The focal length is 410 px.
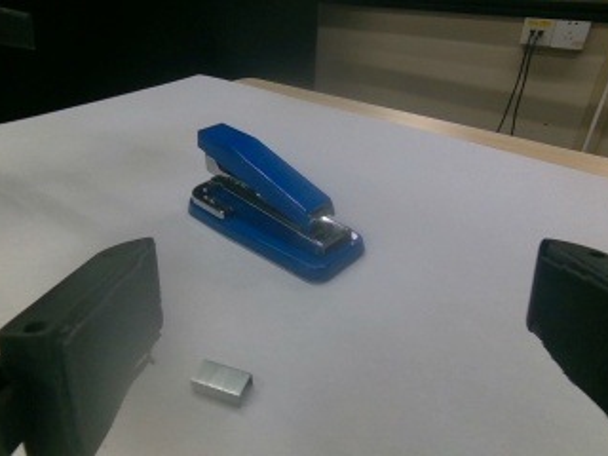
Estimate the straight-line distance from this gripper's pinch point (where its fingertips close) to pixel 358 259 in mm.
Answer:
148

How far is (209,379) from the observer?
0.180 m

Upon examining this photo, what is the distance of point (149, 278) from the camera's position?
0.282 feet

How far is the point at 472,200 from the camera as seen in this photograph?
0.315 metres

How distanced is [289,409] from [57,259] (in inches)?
7.31

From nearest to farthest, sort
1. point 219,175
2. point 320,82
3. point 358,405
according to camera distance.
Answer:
point 358,405
point 219,175
point 320,82

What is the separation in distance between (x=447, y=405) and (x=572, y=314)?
0.114 m

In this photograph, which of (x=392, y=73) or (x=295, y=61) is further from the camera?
(x=392, y=73)

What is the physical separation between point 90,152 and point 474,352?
38.7 cm

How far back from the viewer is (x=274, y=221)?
0.860 feet

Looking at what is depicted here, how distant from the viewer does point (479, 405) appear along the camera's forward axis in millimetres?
173

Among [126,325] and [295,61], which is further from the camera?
[295,61]

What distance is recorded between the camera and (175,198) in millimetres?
327

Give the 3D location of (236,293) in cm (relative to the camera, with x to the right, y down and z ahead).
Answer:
(-3.8, 3.7, 23.5)

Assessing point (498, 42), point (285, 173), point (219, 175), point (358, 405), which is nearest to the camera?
point (358, 405)

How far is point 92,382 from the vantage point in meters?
0.065

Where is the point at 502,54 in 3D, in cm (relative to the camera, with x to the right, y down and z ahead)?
(63.5, -55.6, 131.0)

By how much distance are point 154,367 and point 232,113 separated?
0.374 metres

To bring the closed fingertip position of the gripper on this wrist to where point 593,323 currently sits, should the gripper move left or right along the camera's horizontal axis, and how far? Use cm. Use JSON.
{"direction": "right", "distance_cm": 4.2}

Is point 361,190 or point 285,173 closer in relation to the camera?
point 285,173

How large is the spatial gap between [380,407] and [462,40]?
4.794 ft

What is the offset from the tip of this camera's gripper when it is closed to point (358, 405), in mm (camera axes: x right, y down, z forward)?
(14, 69, 62)

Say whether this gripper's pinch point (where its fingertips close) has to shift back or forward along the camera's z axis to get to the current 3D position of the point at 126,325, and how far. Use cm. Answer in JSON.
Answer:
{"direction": "back", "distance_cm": 3.6}

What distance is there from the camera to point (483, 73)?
136.6cm

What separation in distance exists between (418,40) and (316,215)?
4.650ft

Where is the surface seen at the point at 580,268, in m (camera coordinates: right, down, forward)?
(0.051, 0.008, 0.076)

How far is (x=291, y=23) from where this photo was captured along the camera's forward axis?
4.332ft
